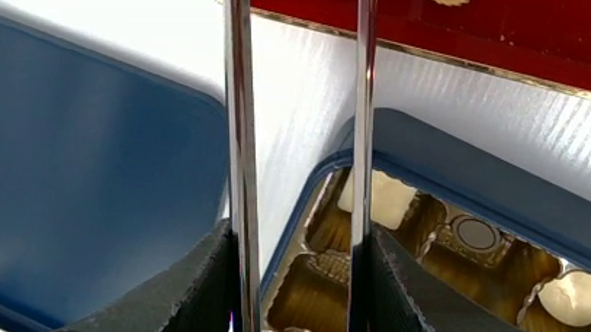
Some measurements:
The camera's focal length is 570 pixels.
Input: Compared with the spot now at the image centre, does the blue lid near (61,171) slip out of the picture later or earlier when the camera turns left?
Output: Later.
Input: Turning the picture 90 degrees clockwise into portrait, which half would hold the blue lid, the top or bottom?
Output: Top.
